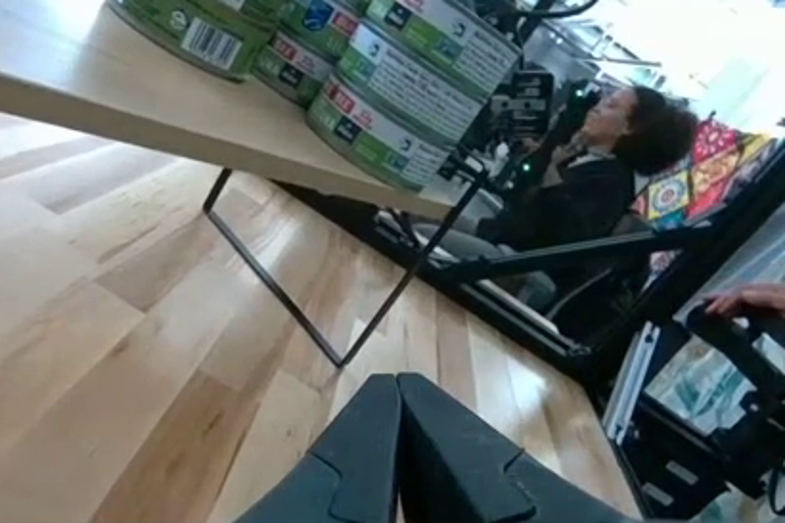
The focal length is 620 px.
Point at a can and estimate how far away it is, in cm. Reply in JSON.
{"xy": [360, 131], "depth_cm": 32.6}
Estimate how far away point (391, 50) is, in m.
0.31
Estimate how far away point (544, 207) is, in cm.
189.4
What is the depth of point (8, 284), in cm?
33.3
